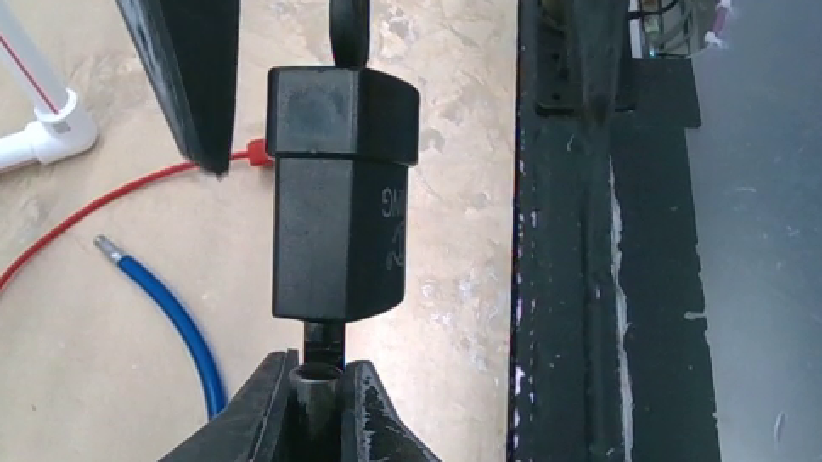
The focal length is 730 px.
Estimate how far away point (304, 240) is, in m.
0.14
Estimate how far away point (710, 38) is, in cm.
54.1
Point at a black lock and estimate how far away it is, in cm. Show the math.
Position in the image: (342, 133)
Opposite edges: (267, 128), (416, 128)
Size in the image = 416 - 267 = 149 px
True size ≈ 3.0 cm
Distance = focal length · true size / size in the image = 730 · 3.0 / 149 = 14.7 cm
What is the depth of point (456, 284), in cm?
47.5
